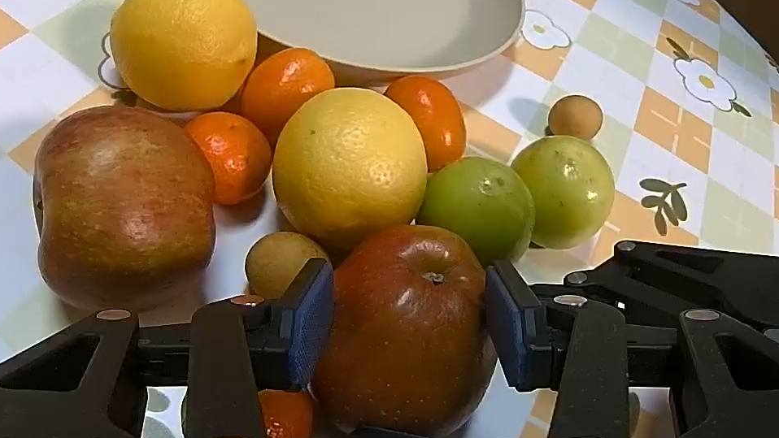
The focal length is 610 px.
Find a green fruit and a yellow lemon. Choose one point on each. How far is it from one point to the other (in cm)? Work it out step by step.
Green fruit: at (480, 200), depth ≈ 21.0 cm
Yellow lemon: at (181, 35), depth ≈ 21.5 cm
Gap across the image ≈ 12.4 cm
Depth gap = 21.5 − 21.0 = 0.5 cm
Total distance = √(gap across the image² + depth gap²) = √(12.4² + 0.5²) = 12.4 cm
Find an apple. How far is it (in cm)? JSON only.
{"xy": [407, 357], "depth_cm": 13.6}
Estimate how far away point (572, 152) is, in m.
0.245
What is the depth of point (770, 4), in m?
0.806
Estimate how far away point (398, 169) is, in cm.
20.6
